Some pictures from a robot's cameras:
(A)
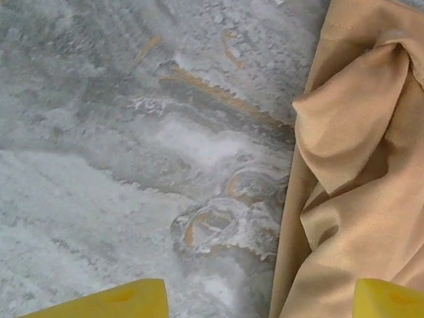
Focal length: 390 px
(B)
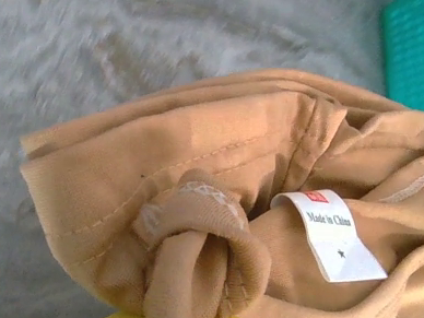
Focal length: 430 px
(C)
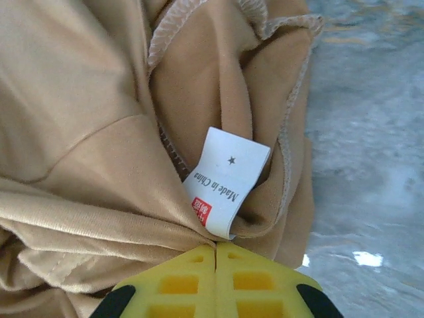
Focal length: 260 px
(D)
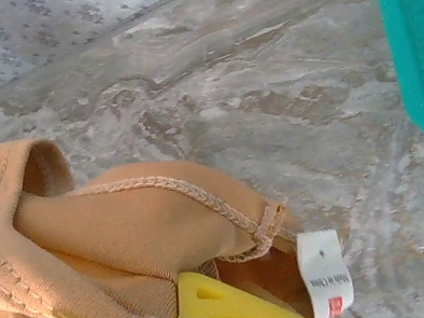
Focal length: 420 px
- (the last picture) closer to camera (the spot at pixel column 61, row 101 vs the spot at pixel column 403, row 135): the spot at pixel column 403, row 135
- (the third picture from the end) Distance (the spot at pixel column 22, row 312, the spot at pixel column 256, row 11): 29 cm
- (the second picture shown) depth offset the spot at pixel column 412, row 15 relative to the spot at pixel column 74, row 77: 25 cm
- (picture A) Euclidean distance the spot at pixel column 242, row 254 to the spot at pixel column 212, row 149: 5 cm
